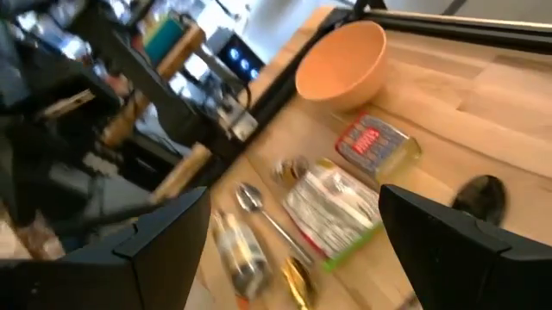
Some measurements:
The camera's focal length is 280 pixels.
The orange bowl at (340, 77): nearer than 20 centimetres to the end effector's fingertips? no
